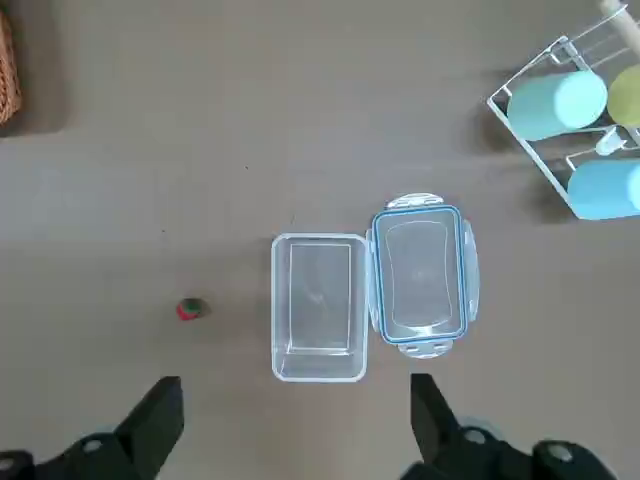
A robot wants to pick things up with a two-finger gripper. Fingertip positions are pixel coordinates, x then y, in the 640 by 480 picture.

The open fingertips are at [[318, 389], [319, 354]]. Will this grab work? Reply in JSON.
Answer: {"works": true}

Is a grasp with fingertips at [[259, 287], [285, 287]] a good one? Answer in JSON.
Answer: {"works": false, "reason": "off_balance"}

